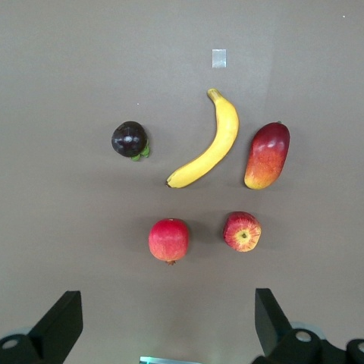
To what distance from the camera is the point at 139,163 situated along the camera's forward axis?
56.1 cm

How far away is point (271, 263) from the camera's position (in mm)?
587

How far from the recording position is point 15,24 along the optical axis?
0.518 m

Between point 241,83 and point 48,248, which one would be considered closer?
point 241,83

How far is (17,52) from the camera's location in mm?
529

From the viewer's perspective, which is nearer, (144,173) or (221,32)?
(221,32)

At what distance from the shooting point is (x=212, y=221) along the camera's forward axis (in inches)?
22.67

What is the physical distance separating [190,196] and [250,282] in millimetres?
221

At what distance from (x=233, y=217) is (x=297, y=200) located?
0.437ft

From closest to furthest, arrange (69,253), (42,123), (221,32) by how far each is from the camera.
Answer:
(221,32) < (42,123) < (69,253)

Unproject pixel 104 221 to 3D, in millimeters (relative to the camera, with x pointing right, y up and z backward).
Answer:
(-154, -78, -592)

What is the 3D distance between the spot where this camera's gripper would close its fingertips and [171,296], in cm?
49.0

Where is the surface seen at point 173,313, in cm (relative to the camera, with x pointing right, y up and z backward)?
(-1.9, -28.4, -62.9)

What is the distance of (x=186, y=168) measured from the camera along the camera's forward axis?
1.713ft

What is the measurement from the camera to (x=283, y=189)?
55.1 cm

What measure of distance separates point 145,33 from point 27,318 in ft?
2.117

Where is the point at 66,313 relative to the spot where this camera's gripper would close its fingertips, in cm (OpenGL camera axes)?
(-4.5, 0.5, 3.2)

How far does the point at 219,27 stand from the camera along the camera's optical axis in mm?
499

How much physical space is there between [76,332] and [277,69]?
1.646 ft

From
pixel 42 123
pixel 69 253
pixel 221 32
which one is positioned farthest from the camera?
pixel 69 253

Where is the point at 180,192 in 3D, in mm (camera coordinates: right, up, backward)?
(-3, -20, -567)

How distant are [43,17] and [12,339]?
56.1cm

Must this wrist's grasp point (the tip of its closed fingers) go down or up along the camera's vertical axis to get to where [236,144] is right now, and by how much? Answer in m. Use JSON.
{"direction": "up", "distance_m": 0.133}

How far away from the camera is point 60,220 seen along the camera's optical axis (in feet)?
1.959

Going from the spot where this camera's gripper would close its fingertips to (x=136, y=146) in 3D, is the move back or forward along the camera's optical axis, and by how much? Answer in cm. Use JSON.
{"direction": "forward", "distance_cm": 33.9}

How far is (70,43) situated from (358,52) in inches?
19.62

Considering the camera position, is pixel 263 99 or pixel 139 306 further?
pixel 139 306
